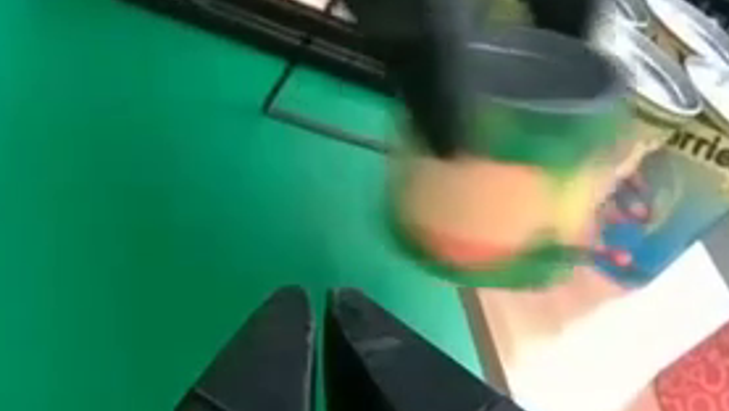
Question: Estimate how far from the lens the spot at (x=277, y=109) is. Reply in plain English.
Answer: The estimated depth of the spot at (x=277, y=109) from the camera is 26.3in.

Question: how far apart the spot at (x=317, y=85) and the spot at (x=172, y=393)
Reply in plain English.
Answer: Measured point to point, the spot at (x=317, y=85) and the spot at (x=172, y=393) are 14.1in apart.

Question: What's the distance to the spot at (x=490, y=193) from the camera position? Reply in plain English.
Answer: From the lens, the spot at (x=490, y=193) is about 9.1in away.

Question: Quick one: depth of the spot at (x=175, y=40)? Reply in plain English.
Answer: The distance between the lens and the spot at (x=175, y=40) is 25.9in.

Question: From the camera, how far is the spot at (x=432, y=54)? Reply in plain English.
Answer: The spot at (x=432, y=54) sits 8.1in from the camera.

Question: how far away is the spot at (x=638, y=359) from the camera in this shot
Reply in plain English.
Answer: From the lens, the spot at (x=638, y=359) is about 16.1in away.

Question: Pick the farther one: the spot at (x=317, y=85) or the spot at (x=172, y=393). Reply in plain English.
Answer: As for the spot at (x=317, y=85) and the spot at (x=172, y=393), the farther away is the spot at (x=317, y=85).

